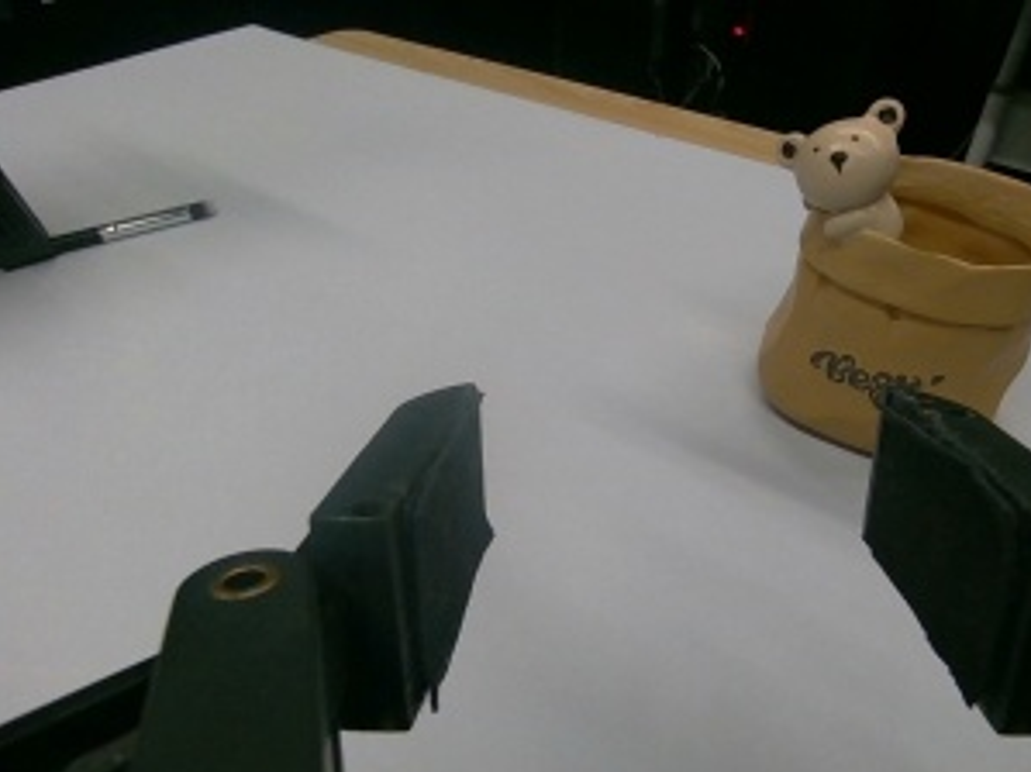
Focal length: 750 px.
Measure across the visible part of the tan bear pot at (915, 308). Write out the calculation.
Actual span ≈ 10.0 cm
Edge pixels: (810, 433), (946, 162)
Span in pixels = √((946 - 810)² + (433 - 162)²) = 303 px
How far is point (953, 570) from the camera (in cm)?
8.3
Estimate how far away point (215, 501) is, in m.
0.235
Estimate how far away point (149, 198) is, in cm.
38.8
